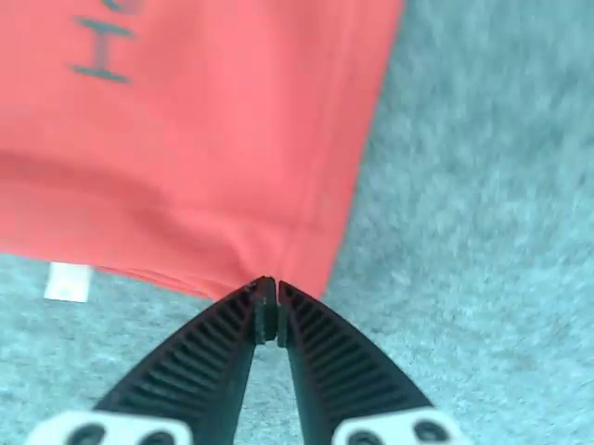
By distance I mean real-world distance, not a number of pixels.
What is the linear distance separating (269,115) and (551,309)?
5.63 inches

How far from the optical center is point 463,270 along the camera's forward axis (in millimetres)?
171

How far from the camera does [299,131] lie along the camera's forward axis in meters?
0.138

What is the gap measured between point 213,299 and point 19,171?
0.083 metres

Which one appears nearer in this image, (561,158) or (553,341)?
(561,158)

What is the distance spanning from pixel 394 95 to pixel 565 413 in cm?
18.1

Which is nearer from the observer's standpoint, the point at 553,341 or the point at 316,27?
the point at 316,27

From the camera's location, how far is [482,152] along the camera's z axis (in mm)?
149

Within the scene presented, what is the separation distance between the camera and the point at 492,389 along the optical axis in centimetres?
20.0

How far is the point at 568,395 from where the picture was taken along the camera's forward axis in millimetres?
201

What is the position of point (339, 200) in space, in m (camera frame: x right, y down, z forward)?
(0.012, -0.008, 0.151)

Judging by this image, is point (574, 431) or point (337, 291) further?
point (574, 431)

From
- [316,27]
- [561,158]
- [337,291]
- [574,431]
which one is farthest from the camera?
[574,431]

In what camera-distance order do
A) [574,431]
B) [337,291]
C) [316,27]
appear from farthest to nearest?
[574,431]
[337,291]
[316,27]

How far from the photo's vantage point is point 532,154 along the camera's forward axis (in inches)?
5.86

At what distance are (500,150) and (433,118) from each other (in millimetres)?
27

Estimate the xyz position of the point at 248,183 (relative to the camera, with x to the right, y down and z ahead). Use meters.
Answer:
(-0.020, -0.014, 0.145)

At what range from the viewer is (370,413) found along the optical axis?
80 mm

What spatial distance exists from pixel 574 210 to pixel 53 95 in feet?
0.619

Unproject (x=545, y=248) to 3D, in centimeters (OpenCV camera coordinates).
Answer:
(9.4, 1.0, 16.6)

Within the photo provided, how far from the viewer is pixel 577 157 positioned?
0.149 m

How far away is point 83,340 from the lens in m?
0.190

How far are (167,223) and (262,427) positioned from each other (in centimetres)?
12.4
